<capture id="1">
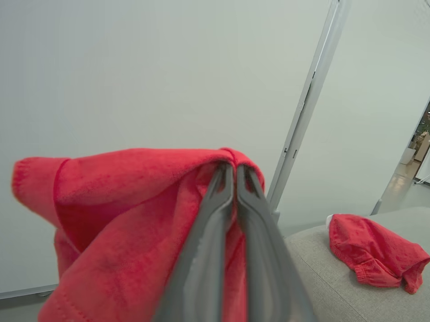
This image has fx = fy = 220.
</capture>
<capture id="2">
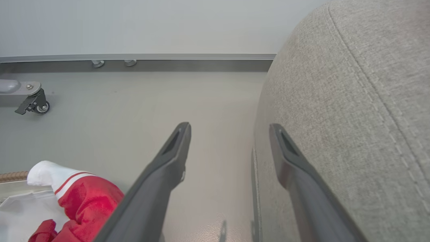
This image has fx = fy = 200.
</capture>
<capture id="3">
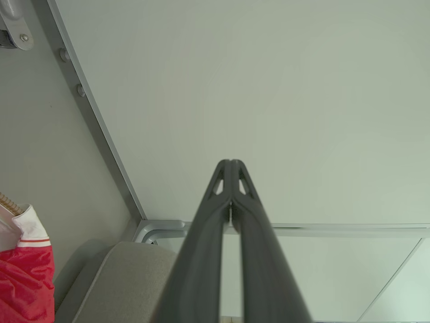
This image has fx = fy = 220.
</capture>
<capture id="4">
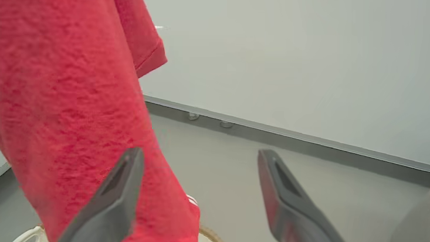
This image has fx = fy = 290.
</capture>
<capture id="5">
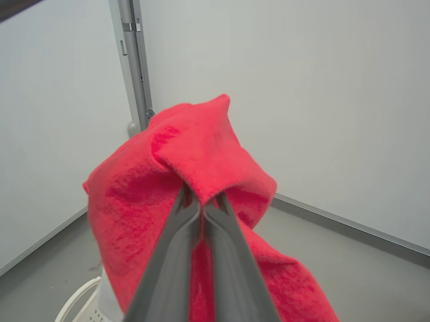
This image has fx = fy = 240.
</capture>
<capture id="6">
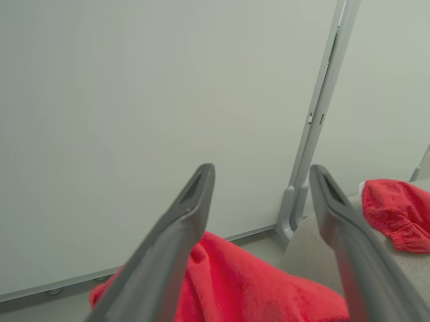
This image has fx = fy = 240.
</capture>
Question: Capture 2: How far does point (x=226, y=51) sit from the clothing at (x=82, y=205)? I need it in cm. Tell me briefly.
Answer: Approximately 45.2 cm.

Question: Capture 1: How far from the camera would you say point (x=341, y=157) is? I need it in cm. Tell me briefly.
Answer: 95.8 cm, roughly.

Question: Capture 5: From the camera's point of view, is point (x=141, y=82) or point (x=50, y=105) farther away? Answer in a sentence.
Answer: That would be point (x=141, y=82).

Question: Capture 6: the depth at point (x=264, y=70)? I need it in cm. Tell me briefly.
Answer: About 58.5 cm.

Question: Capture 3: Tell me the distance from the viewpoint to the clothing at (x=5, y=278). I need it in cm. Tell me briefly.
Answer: 32.8 cm.

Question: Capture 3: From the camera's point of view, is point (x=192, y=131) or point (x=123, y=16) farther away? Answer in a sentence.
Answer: That would be point (x=192, y=131).

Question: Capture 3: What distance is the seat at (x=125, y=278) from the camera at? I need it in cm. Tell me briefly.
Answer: Somewhere near 57.9 cm.

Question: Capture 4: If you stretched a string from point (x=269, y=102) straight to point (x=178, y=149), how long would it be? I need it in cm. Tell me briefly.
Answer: 26.4 cm

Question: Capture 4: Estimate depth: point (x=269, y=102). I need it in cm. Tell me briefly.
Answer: Depth: 68.6 cm.

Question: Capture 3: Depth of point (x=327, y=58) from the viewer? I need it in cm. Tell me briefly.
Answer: Maybe 47.7 cm.

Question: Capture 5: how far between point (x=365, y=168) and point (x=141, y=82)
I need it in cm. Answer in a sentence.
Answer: It comes to 65.5 cm.

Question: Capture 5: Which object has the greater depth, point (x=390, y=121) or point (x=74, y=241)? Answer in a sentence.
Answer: That would be point (x=74, y=241).

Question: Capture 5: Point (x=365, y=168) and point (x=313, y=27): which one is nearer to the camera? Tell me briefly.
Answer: point (x=313, y=27)

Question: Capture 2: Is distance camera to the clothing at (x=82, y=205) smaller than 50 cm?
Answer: yes

